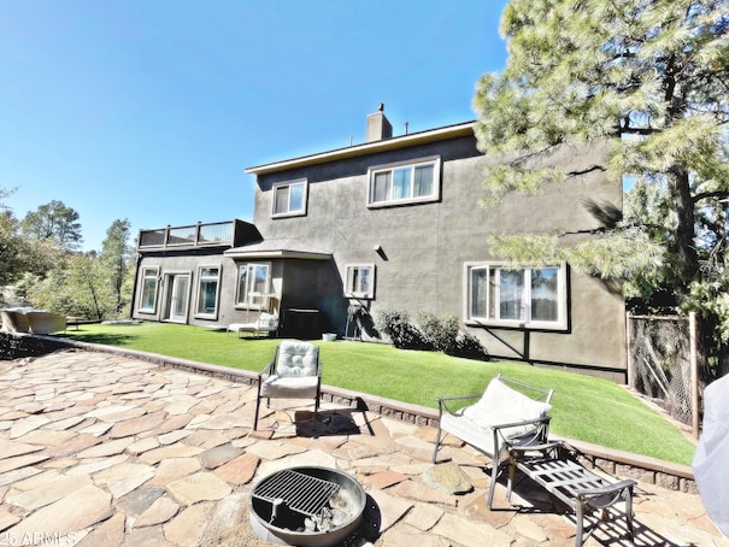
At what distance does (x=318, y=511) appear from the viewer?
8.70 feet

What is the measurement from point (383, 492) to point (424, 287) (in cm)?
801

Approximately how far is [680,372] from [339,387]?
19.9ft

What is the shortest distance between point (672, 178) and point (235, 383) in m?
9.38

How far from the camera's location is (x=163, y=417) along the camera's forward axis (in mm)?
4671

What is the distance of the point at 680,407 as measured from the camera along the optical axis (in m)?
5.47

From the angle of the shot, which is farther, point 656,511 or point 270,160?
point 270,160

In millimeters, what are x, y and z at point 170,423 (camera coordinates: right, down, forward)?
(-2774, 2145, 4479)

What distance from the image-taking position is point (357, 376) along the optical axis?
6421 millimetres

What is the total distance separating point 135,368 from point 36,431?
3339mm

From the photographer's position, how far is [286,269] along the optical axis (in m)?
12.3

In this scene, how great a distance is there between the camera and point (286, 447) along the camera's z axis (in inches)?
155

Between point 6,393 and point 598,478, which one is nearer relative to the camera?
point 598,478

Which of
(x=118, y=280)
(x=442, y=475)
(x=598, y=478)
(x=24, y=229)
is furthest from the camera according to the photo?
(x=118, y=280)

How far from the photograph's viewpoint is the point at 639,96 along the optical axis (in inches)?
202

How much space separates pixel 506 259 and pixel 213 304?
12.7m

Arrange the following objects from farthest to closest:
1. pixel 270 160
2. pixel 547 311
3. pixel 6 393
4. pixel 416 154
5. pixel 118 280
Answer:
1. pixel 118 280
2. pixel 270 160
3. pixel 416 154
4. pixel 547 311
5. pixel 6 393

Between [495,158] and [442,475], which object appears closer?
[442,475]

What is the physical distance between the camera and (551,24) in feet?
20.0

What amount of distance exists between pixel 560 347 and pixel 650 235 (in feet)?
11.2

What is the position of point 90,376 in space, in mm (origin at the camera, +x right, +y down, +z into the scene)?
(-5780, 2178, 6632)

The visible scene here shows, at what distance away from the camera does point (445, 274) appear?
410 inches

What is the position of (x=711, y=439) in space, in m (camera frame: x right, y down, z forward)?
(3.05, 1.46, 2.75)
